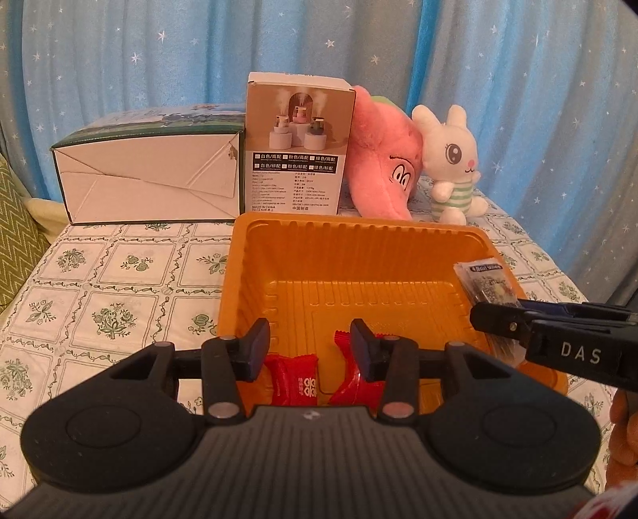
> Give me the depth of pixel (400, 264).
12.3 in.
> Would you say pixel (201, 42) is behind pixel (282, 206), depth-wise, from the camera's view?
Yes.
> Depth to pixel (64, 262), please.
11.1 in.
> Let me know the depth of pixel (119, 162).
12.2 in.
